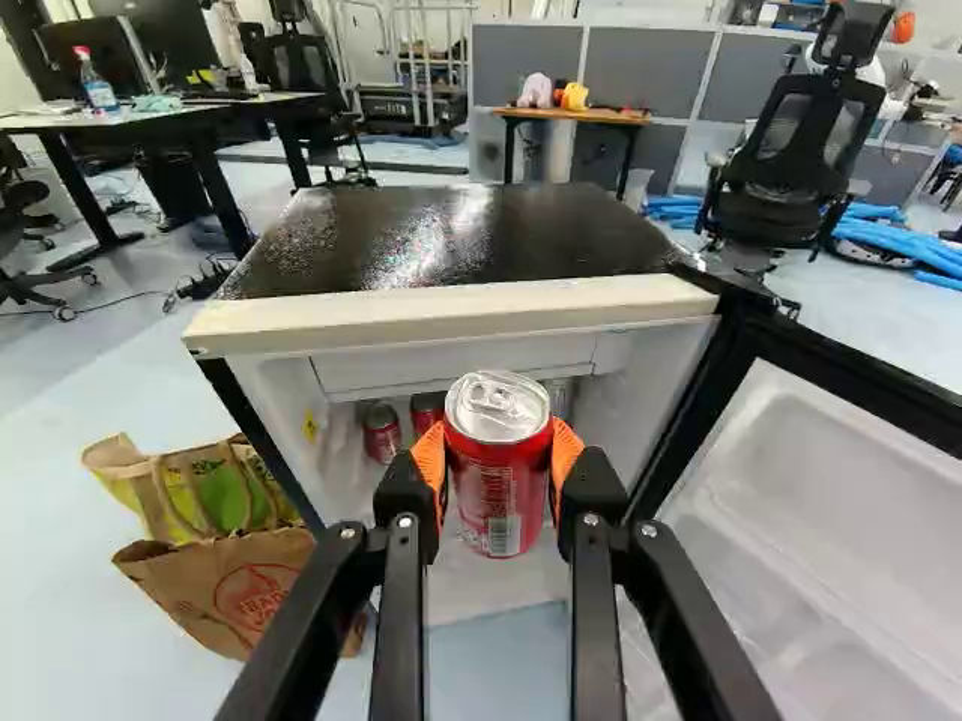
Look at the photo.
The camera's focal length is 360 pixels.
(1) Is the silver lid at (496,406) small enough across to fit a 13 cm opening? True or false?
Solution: true
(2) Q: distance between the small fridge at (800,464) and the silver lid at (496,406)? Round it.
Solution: The direct distance between the small fridge at (800,464) and the silver lid at (496,406) works out to 28 cm.
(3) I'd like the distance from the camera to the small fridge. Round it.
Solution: The range from the camera to the small fridge is 29 cm.
